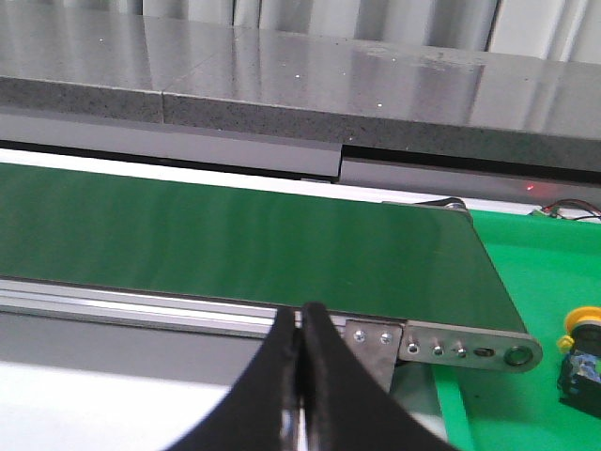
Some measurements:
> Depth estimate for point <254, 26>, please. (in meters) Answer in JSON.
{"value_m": 1.081}
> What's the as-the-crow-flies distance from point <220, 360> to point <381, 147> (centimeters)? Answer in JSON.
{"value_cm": 33.4}
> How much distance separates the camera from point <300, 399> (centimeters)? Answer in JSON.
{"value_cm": 9.2}
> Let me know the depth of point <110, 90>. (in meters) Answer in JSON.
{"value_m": 0.546}
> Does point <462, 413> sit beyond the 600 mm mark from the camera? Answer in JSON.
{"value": false}
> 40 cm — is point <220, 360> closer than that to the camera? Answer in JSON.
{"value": true}
